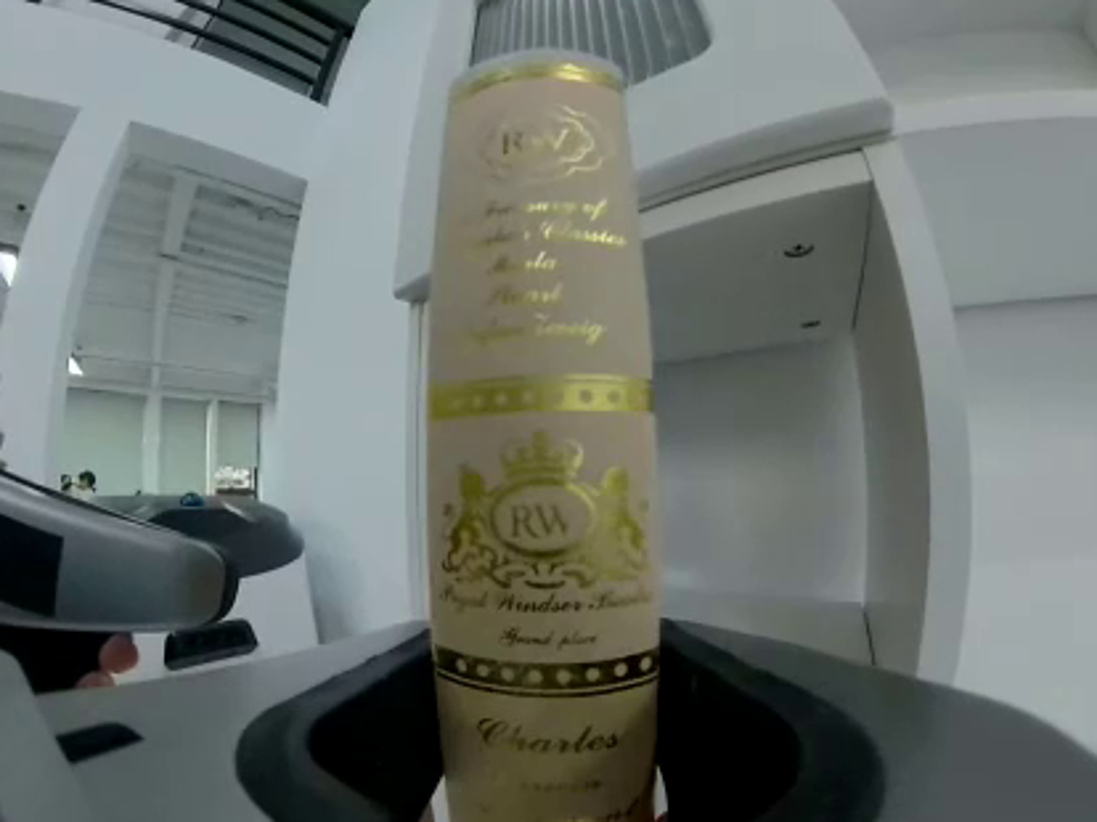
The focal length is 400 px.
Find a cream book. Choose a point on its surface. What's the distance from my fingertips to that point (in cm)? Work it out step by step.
Where the fingertips would meet: pixel (539, 613), depth ≈ 10.7 cm
Cream book: pixel (544, 497), depth ≈ 6.4 cm
Forward = object depth - fingertip depth = 6.4 - 10.7 = -4.3 cm
Right of the fingertips ≈ 0.4 cm
Down from the fingertips ≈ -4.1 cm
Straight-line distance = sqrt(forward^2 + right^2 + down^2) = sqrt((-4.3)^2 + 0.4^2 + (-4.1)^2) = 6.0 cm
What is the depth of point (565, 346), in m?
0.067
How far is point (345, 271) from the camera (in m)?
1.004
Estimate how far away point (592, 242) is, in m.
0.070
